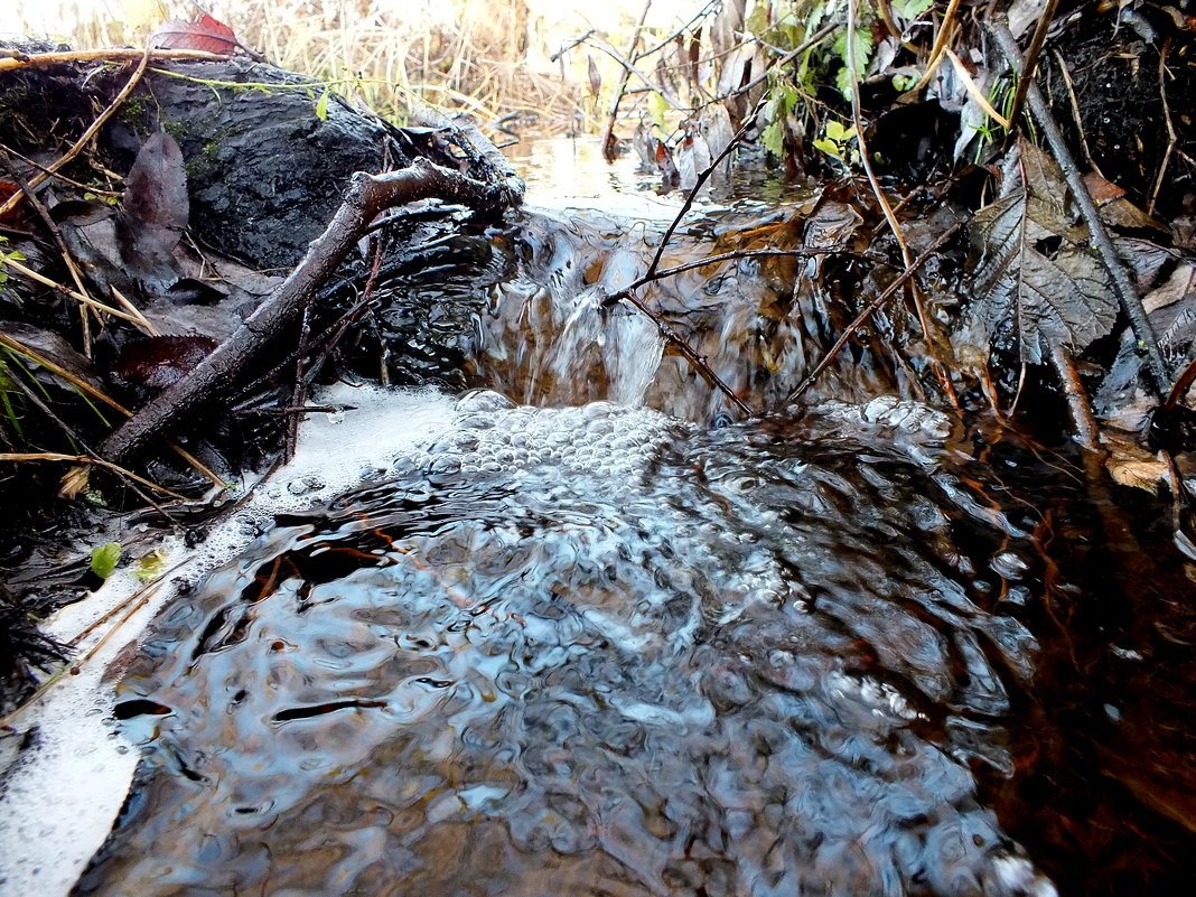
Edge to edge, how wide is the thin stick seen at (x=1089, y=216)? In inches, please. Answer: 0.4
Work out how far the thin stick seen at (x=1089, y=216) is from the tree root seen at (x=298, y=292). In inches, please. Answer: 19.8
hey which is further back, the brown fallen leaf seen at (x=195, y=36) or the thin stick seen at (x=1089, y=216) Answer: brown fallen leaf
